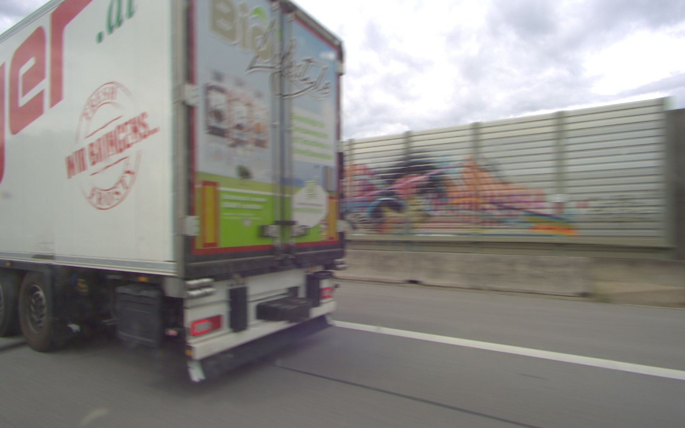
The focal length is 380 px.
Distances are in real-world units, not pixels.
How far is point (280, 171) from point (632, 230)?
9214 millimetres

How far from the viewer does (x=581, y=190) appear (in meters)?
9.30

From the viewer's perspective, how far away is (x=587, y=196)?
926cm

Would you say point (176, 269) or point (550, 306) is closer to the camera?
point (176, 269)

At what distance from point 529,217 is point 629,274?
262 cm

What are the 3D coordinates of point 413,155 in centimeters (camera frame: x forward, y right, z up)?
(1156, 213, 171)

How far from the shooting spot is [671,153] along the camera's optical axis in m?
9.25

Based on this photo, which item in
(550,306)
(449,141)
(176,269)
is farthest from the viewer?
(449,141)

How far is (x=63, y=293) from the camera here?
4.18 meters

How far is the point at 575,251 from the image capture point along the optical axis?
9.29 m

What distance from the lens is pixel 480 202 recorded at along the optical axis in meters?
10.5

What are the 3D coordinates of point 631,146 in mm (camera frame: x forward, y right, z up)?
(8884, 6625, 1479)

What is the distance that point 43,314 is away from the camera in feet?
14.7

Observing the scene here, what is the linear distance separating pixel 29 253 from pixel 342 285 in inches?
151

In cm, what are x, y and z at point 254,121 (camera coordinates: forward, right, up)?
(269, -62, 63)

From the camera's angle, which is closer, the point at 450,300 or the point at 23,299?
the point at 23,299

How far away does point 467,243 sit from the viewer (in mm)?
10586

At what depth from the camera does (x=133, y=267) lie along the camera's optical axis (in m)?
3.40

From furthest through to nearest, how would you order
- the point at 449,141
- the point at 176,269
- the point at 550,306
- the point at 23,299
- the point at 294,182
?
the point at 449,141
the point at 550,306
the point at 23,299
the point at 176,269
the point at 294,182

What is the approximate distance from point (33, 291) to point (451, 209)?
9.38 metres

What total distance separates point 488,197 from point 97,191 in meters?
9.20

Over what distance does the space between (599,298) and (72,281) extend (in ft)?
29.5

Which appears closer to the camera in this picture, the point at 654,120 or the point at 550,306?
the point at 550,306
